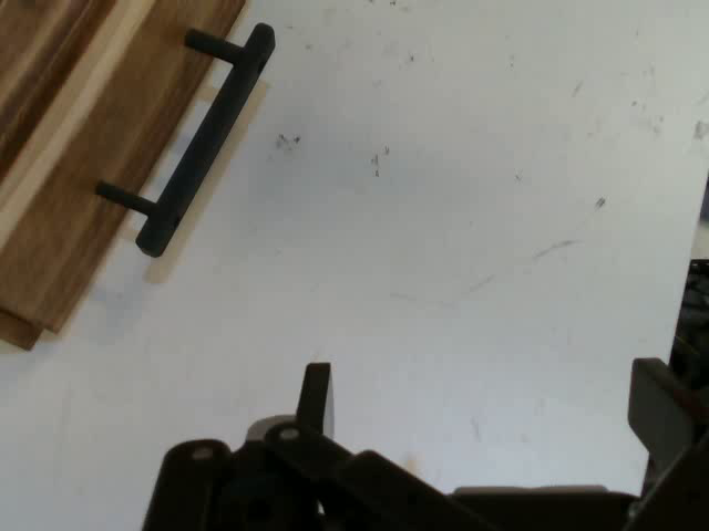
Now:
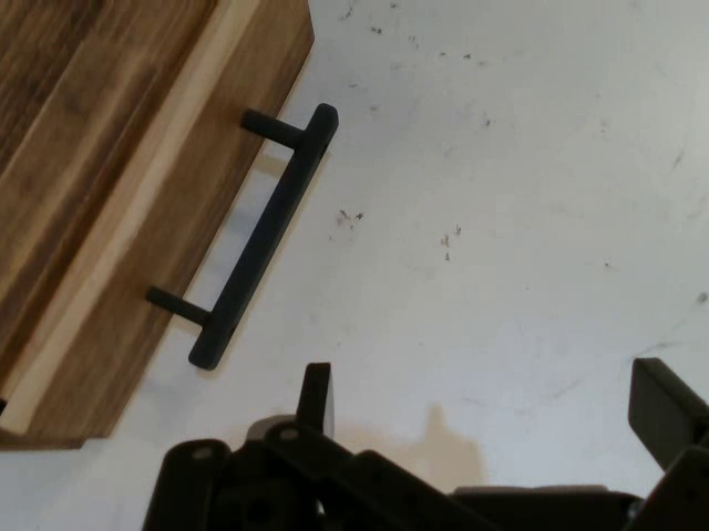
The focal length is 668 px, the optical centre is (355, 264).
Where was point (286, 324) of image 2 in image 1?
[229, 233]
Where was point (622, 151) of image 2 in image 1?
[528, 82]
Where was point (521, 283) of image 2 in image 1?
[442, 194]
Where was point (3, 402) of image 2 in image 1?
out of view
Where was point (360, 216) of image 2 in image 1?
[297, 139]
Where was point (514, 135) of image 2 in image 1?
[435, 69]
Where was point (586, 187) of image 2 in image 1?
[498, 112]
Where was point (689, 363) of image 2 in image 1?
[590, 257]
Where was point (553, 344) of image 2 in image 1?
[471, 244]
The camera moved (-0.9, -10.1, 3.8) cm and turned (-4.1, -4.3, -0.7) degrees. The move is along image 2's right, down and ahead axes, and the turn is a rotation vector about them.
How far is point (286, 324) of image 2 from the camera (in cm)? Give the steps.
In image 1: (229, 233)
Lens distortion: small
With the camera's turn undone = (229, 233) rotated by (4.1, 4.3, 0.7) degrees = (280, 184)
Shift in y = 184 - 324 = -140 px
Pixels from centre = 184 - 264 = -80 px
Depth = (focal length * move down - pixels from centre * move ahead) / shift = (668 * (-10.1) - (-80) * 3.8) / (-140) = (-6746.8 - (-304)) / (-140) = -6442.8 / (-140) = 46.0 cm
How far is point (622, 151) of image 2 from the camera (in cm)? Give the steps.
In image 1: (528, 82)
Lens distortion: small
With the camera's turn undone = (528, 82) rotated by (4.1, 4.3, 0.7) degrees = (590, 27)
Shift in y = 27 - 151 = -124 px
Pixels from centre = 27 - 264 = -237 px
Depth = (focal length * move down - pixels from centre * move ahead) / shift = (668 * (-10.1) - (-237) * 3.8) / (-124) = (-6746.8 - (-900.6)) / (-124) = -5846.2 / (-124) = 47.1 cm
